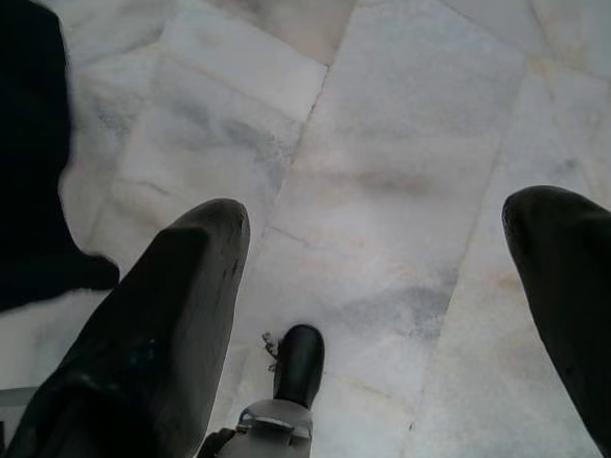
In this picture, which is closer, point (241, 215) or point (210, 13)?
point (241, 215)

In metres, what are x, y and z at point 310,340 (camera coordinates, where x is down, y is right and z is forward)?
(0.168, 0.008, 0.647)

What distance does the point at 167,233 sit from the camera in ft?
0.250

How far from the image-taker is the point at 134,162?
71.7 centimetres

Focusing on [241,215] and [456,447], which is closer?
[241,215]

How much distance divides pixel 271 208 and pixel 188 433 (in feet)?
2.072

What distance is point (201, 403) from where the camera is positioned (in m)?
0.072

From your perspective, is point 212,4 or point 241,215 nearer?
point 241,215

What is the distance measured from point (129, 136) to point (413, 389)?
0.622m

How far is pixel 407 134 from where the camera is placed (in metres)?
0.701

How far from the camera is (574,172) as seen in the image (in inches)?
27.00

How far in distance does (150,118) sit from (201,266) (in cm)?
72.9

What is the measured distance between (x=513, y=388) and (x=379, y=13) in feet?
2.160

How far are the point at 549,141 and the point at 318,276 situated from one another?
44.7 centimetres

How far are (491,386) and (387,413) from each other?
165mm

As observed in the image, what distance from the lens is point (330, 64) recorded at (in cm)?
72.0

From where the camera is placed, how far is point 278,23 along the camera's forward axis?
2.405 ft

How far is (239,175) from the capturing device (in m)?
0.704

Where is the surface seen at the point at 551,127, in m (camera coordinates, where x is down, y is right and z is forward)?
(-0.172, 0.416, 0.696)

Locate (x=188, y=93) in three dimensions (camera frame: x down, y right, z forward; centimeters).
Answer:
(-23.4, -20.0, 72.6)

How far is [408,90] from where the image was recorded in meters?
0.710
